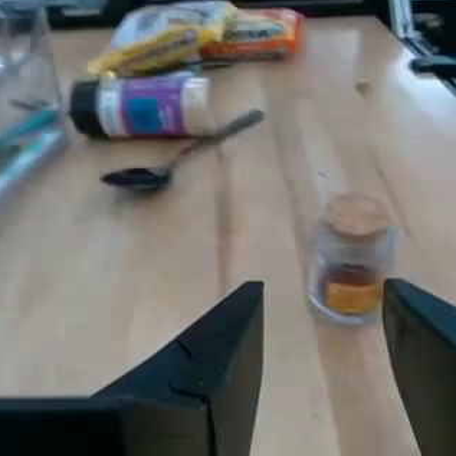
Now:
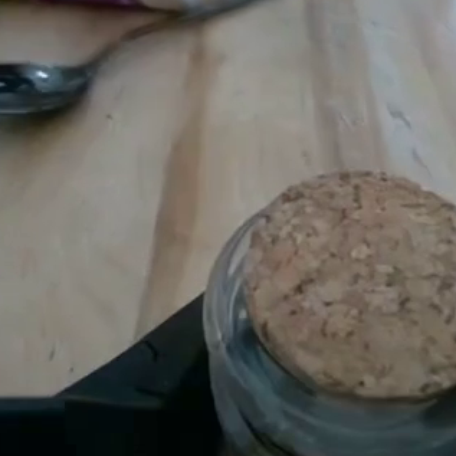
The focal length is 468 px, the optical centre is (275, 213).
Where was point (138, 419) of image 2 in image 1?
on the gripper
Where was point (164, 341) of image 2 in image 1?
on the gripper
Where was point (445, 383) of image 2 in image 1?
on the gripper
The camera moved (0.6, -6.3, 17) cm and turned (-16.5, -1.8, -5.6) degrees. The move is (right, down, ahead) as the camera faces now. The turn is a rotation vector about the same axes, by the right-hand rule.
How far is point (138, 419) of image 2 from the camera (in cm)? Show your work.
Match in image 1: it moves with the camera, so can't triangulate
Depth by eye ≈ 5.0 cm
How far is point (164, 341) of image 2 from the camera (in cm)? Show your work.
Match in image 1: it moves with the camera, so can't triangulate
Depth by eye ≈ 7.5 cm
